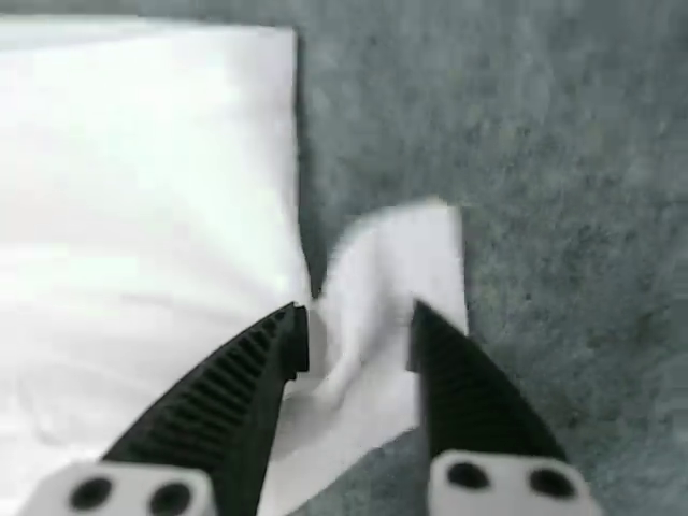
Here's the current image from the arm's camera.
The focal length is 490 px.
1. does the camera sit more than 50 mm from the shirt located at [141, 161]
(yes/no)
yes
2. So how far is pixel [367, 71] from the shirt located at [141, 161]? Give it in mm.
roughly 63 mm
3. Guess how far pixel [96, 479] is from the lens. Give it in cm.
roughly 7.4 cm
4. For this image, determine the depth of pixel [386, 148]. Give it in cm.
roughly 12.8 cm
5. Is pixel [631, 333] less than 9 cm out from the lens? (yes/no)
no
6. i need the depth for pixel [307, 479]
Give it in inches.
roughly 6.2 in
